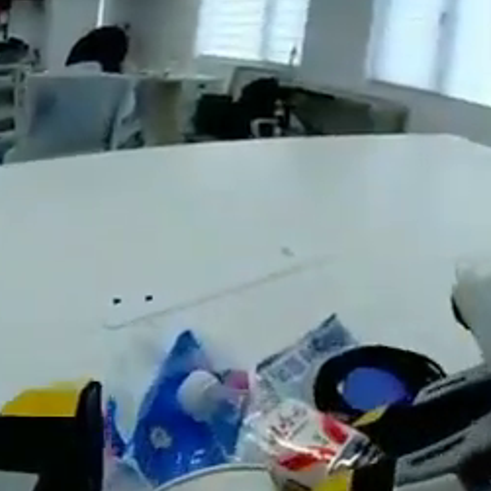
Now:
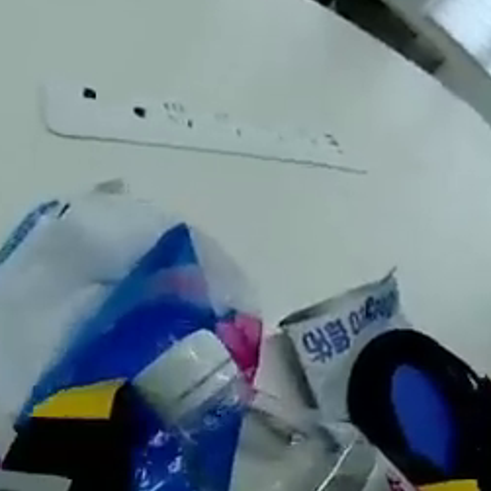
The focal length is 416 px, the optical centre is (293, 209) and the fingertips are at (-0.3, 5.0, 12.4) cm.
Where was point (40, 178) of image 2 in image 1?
[109, 351]
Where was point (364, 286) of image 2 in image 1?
[308, 334]
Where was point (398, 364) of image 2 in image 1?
[352, 369]
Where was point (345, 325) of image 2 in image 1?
[298, 358]
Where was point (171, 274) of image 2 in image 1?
[183, 358]
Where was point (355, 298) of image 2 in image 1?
[302, 342]
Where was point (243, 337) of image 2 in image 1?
[237, 382]
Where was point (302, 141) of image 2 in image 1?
[278, 257]
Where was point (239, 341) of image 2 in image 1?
[234, 384]
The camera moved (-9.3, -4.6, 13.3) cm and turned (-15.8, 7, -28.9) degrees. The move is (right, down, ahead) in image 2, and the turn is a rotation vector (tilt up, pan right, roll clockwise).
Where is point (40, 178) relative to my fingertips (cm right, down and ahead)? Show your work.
Same point in image 1: (109, 351)
Lens distortion: too large to triangulate
Depth: about 16.1 cm
Right of the camera: about -11.4 cm
Down from the camera: about -1.4 cm
Offset = (right, down, depth) - fingertips = (-11.4, -1.4, 16.1) - (-0.3, 5.0, 12.4) = (-11.1, -6.4, 3.7) cm
If I closed now, would that point be between the fingertips? no
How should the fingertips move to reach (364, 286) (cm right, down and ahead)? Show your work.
Same point in image 1: (308, 334)
Lens distortion: small
Corrected for the turn = (308, 334) rotated by (15.8, -7, 28.9) degrees = (227, 200)
Shift in x = 227 - 364 = -137 px
Pixels from centre = 227 - 293 = -66 px
Depth = (focal length * move right - pixels from centre * move ahead) / shift = (416 * (-9.3) - (-66) * 13.3) / (-137) = (-3868.8 - (-877.8)) / (-137) = -2991 / (-137) = 21.8 cm
Right of the camera = (x - centre x) * depth / focal length = (364 - 293) * 21.8 / 416 = 3.7 cm
Down from the camera = (y - centre y) * depth / focal length = (286 - 209) * 21.8 / 416 = 4.0 cm
Offset = (right, down, depth) - fingertips = (3.7, 4.0, 21.8) - (-0.3, 5.0, 12.4) = (4.0, -1.0, 9.4) cm
If I closed now, would that point be between the fingertips? no
